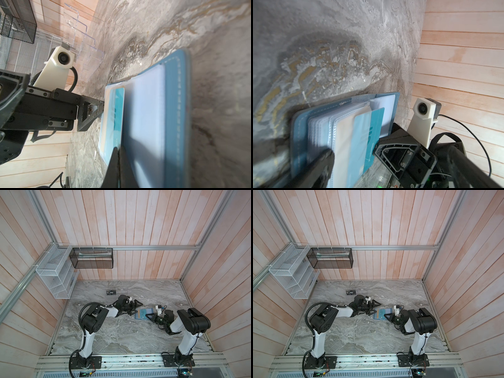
**Question:** Determine whether the teal credit card at pixel (373,129) is positioned to the right of the gripper in the frame.
**Answer:** nope

**Question:** If the gripper moves 3 inches in the direction it points, is it still short of the teal credit card at pixel (373,129), or not?
**Answer:** nope

